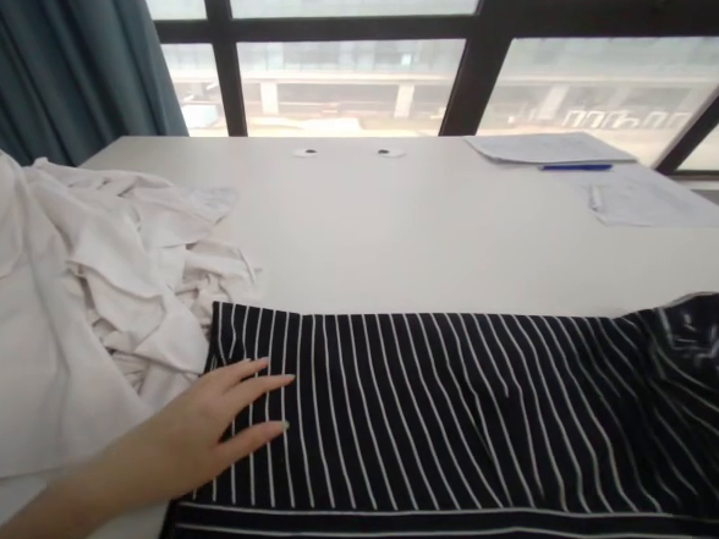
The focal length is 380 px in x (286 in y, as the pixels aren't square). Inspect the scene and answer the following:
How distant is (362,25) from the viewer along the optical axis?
46.62 inches

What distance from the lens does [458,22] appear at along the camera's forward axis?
1.196 metres

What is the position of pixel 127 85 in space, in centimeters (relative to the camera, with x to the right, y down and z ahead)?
(-67.7, -71.6, 101.1)

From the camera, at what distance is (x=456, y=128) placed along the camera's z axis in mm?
1419

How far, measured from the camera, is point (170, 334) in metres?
0.348

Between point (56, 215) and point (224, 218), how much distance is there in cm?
24.3

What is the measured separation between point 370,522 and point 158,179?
582 mm

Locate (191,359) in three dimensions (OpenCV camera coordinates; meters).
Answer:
(-0.160, 0.113, 0.339)

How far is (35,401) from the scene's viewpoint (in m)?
0.281

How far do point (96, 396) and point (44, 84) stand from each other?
129.4 centimetres

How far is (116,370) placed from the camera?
0.985ft

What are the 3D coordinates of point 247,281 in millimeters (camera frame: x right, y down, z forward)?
(-139, 20, 450)

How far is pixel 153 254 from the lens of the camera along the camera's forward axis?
1.308ft

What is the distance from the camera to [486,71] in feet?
4.211

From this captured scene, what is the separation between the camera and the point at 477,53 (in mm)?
1249
